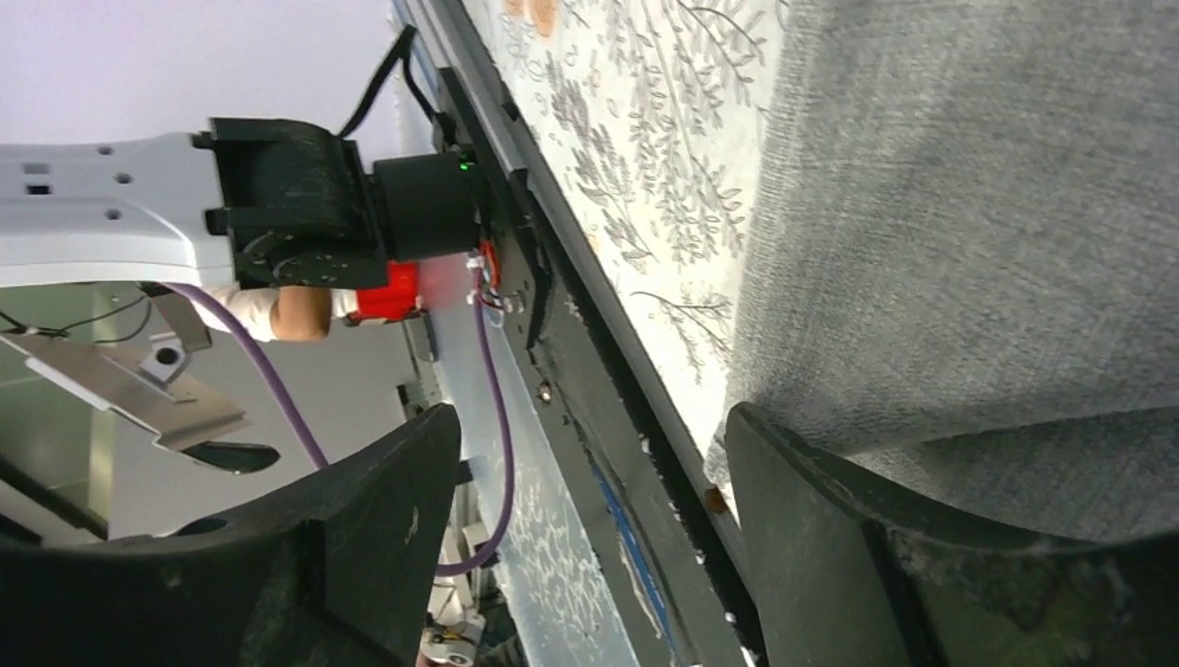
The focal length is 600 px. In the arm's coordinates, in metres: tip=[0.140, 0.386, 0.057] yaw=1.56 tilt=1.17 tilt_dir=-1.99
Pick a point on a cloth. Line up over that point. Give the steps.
Cloth: pixel (955, 346)
Going straight down, the gripper lands at: (753, 369)
Gap right in the image ≈ 0.055 m
Gap up in the image ≈ 0.036 m
Image right, in the arm's axes = (cos(yaw), sin(yaw)) = (cos(1.56), sin(1.56)) = (0.011, 1.000)
Image up, in the arm's axes = (-sin(yaw), cos(yaw)) = (-1.000, 0.011)
Move = gap right × image right + gap up × image up = 0.055 × (0.011, 1.000) + 0.036 × (-1.000, 0.011) = (-0.035, 0.055) m
New position = tip + move = (0.140, 0.386) + (-0.035, 0.055) = (0.105, 0.441) m
Length of the move = √((-0.035)² + 0.055²) = 0.065 m
Lined up before moving (within 0.02 m)? 0.065 ≥ 0.02, so no
